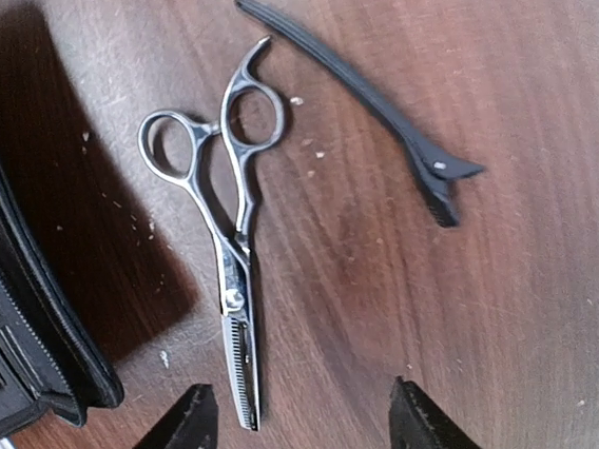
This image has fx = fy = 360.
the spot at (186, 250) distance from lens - 138 mm
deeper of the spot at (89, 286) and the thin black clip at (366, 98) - The spot at (89, 286)
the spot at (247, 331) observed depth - 136 mm
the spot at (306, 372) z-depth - 147 mm
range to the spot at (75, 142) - 131 mm
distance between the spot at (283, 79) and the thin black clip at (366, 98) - 31 mm
